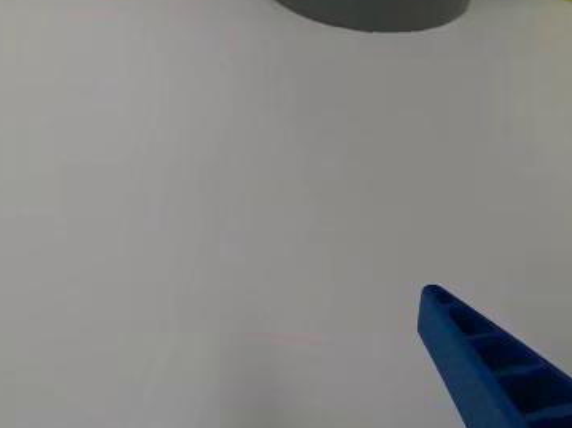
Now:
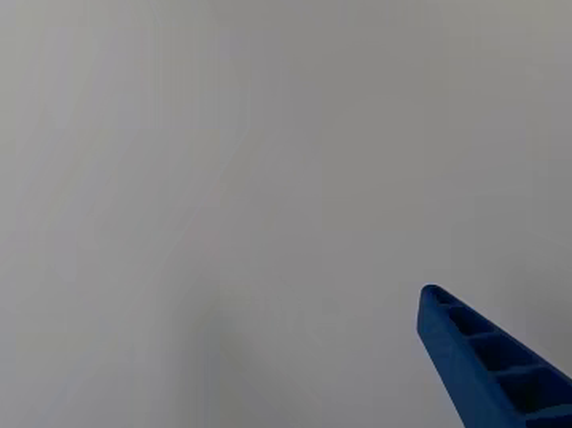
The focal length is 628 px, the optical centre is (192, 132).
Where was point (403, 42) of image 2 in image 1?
[518, 229]
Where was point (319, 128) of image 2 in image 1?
hidden
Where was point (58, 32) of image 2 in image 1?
[144, 140]
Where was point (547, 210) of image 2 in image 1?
out of view
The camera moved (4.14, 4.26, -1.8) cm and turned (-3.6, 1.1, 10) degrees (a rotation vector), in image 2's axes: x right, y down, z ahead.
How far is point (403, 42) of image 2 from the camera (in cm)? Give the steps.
In image 1: (518, 229)
Lens distortion: small
Without the rotation = (518, 229) rotated by (3.6, -1.1, -10) degrees = (510, 132)
Parallax in x = 510 - 403 = 107 px
Pixels from centre = 510 - 192 = 318 px
Depth = (focal length * move right - pixels from centre * move ahead) / parallax = (628 * 4.14 - 318 * (-1.8)) / 107 = (2599.92 - (-572.4)) / 107 = 3172.32 / 107 = 29.6 cm
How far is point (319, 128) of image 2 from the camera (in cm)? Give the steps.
In image 1: hidden, so can't triangulate
Depth: about 25.5 cm
